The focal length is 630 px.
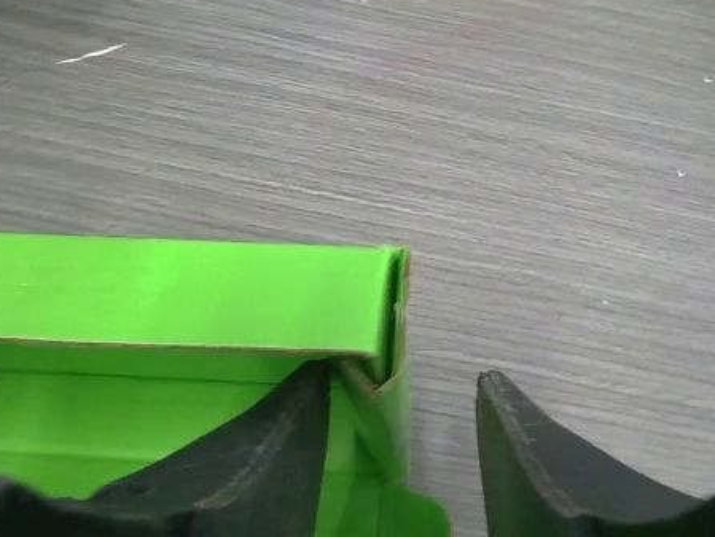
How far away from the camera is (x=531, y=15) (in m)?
0.277

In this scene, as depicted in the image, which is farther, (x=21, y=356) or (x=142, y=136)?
(x=142, y=136)

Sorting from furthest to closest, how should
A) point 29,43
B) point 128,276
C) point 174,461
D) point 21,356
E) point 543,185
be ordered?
point 29,43 → point 543,185 → point 21,356 → point 128,276 → point 174,461

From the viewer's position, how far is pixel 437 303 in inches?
8.10

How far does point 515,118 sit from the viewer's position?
24.7 cm

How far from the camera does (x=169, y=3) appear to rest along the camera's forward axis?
0.271 meters

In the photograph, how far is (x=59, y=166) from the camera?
9.03 inches

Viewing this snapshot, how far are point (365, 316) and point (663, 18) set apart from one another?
0.256 meters

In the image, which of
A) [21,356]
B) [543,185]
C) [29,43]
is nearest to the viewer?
[21,356]

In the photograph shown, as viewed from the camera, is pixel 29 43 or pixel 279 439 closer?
pixel 279 439

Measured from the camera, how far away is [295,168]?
23.2 cm

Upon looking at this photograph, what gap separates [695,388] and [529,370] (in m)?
0.055

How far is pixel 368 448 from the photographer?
6.86 inches

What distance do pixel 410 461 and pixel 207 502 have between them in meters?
0.117

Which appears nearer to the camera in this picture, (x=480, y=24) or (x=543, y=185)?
(x=543, y=185)

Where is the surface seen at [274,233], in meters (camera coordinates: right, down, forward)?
(-0.028, -0.012, 0.218)

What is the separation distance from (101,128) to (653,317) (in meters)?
0.208

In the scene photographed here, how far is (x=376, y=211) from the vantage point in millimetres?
223

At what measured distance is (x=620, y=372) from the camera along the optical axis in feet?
0.639

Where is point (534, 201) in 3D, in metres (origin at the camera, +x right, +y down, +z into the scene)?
(0.065, -0.025, 0.227)

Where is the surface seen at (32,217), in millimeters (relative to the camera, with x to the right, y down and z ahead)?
(-108, -17, 219)

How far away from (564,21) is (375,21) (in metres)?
0.085

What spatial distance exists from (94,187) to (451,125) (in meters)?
0.132
